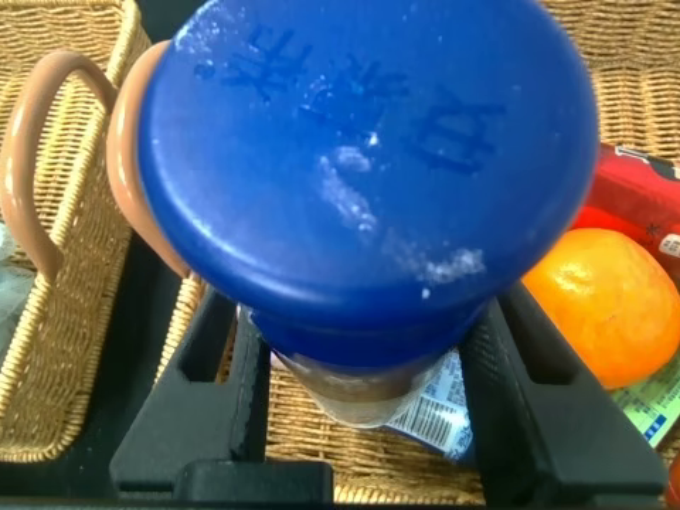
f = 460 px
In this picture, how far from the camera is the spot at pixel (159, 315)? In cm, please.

28.3 centimetres

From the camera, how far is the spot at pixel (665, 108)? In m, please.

0.314 metres

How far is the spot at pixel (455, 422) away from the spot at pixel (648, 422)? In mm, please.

91 millimetres

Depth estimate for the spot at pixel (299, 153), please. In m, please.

0.053 metres

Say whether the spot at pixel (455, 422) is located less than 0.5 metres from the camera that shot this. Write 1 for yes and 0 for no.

1

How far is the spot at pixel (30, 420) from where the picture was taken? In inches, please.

8.8 inches

